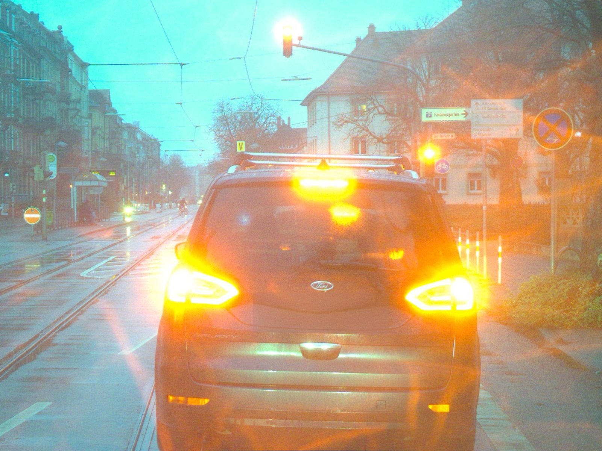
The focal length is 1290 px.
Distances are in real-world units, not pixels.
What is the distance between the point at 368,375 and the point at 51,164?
4385 centimetres

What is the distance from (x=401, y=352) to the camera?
665 centimetres

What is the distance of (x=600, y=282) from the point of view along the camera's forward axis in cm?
1619

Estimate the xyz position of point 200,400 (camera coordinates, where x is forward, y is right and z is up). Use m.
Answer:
(6.71, -0.52, -0.90)

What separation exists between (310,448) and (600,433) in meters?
3.23

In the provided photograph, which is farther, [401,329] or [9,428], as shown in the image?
[9,428]

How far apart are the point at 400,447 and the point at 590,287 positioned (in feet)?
33.4

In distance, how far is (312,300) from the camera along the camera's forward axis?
22.0 feet

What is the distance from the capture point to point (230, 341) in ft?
21.9

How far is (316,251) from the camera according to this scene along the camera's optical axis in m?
6.80

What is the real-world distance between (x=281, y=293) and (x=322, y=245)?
33cm

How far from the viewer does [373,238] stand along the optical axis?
668 centimetres

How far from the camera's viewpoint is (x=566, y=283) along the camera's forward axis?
17183 millimetres

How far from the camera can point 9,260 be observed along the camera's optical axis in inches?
1899

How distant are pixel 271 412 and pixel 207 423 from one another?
346 millimetres

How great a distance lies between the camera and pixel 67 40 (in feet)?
158

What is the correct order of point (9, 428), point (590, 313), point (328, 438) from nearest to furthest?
point (328, 438), point (9, 428), point (590, 313)

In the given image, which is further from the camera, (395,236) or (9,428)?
(9,428)

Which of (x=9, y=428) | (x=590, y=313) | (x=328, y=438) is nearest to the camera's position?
(x=328, y=438)

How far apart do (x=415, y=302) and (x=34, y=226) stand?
141ft

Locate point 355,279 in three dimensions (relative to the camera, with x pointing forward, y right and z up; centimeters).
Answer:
(670, 28, -28)

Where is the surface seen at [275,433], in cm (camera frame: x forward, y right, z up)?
(663, -13, -106)

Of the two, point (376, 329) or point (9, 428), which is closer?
point (376, 329)
